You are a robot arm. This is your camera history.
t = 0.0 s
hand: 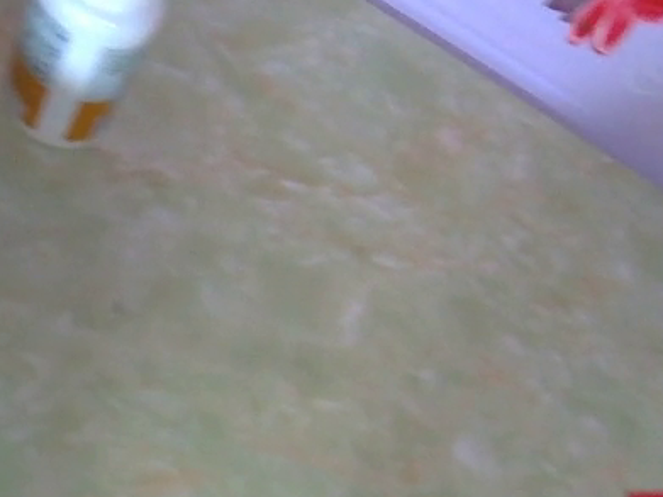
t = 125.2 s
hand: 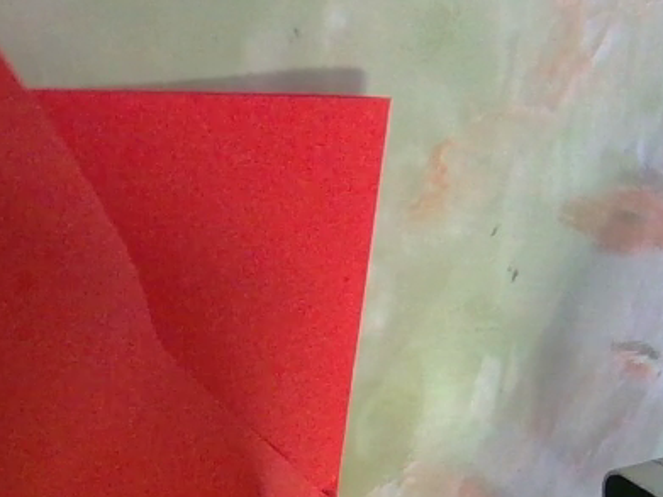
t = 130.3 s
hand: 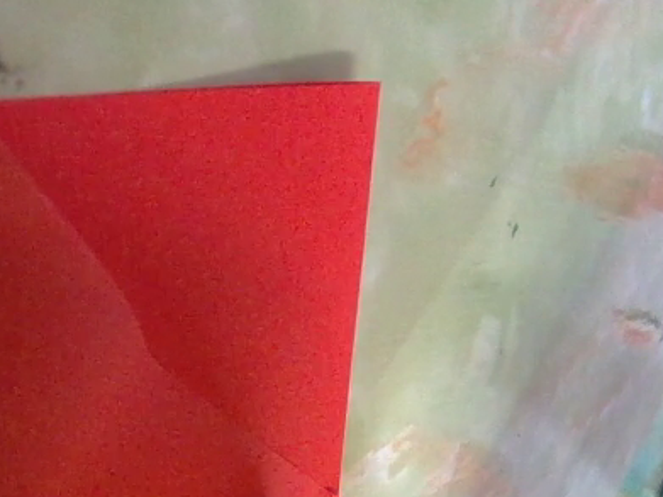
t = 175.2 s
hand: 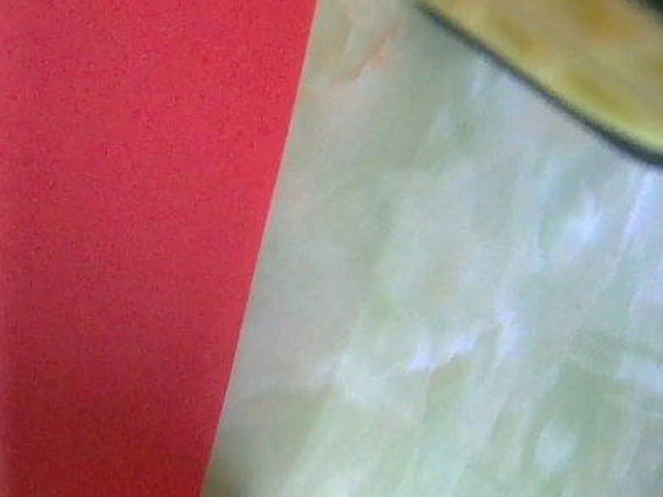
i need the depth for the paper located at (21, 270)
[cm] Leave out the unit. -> 6.0
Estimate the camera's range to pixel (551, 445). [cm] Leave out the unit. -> 16.9
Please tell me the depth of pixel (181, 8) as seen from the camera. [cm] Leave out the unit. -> 6.8
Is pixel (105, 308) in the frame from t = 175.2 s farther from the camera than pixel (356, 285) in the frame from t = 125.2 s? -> no
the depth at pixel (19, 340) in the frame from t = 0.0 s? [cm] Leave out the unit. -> 26.0
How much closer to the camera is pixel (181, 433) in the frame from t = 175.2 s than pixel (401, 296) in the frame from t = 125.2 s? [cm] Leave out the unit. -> 3.1
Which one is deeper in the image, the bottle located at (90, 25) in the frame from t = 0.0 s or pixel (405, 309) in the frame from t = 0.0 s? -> pixel (405, 309) in the frame from t = 0.0 s
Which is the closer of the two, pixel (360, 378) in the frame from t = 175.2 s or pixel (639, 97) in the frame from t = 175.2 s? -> pixel (639, 97) in the frame from t = 175.2 s
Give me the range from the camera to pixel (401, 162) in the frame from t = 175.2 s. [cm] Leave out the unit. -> 10.0
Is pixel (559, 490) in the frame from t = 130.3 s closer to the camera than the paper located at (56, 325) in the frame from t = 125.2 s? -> no
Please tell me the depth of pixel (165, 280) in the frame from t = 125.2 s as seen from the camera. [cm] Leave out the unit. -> 6.6
